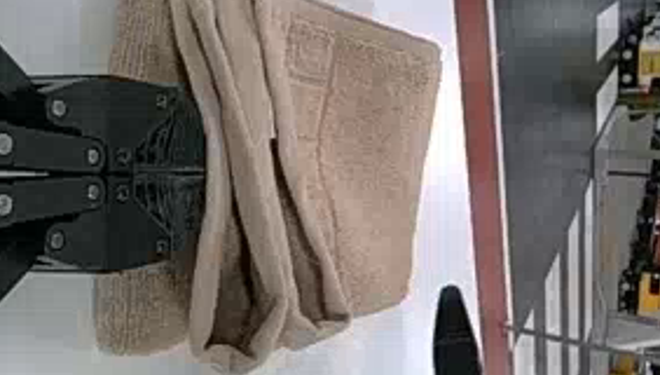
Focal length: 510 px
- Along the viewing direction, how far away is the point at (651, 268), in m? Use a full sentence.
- The camera sees the point at (651, 268) at a depth of 9.433 meters.
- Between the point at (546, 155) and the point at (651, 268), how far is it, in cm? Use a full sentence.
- In the real scene, the point at (651, 268) and the point at (546, 155) are separated by 720.6 centimeters, point to point.
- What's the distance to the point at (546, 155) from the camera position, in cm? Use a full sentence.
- Looking through the camera, the point at (546, 155) is about 414.5 centimeters away.
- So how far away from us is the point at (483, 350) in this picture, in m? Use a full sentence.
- The point at (483, 350) is at a depth of 3.140 meters.
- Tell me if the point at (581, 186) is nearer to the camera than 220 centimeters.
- no
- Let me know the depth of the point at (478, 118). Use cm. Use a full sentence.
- From the viewpoint of this photo, the point at (478, 118) is 285.1 centimeters away.
